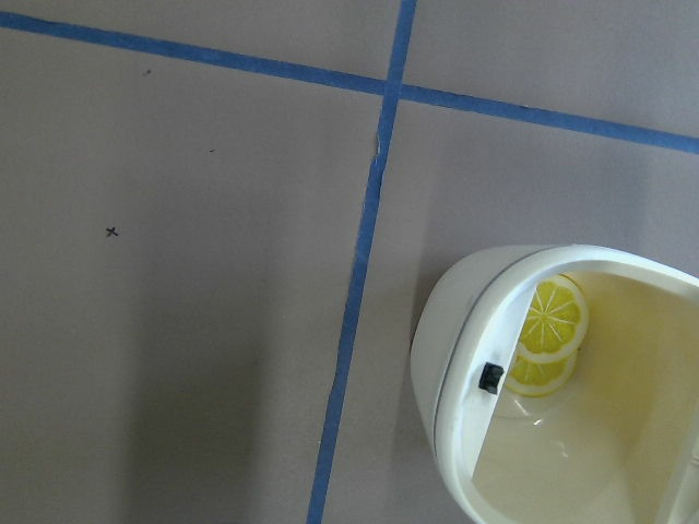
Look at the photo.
Between the point at column 673, row 193 and the cream bowl located at column 459, row 361, how far is it?
a: 9.4 inches b: 4.4 inches
Answer: a
Judge whether the cream bowl located at column 459, row 361 lies more than 5 inches away from the camera.
a: Yes b: No
Answer: a
From where this photo was taken, how far away is the point at column 285, row 207?
a: 13.4 inches b: 6.5 inches c: 27.8 inches d: 57.5 inches
Answer: a
How far does the point at column 673, row 193 lie from the point of view of this shot?
a: 13.6 inches b: 6.9 inches
Answer: a
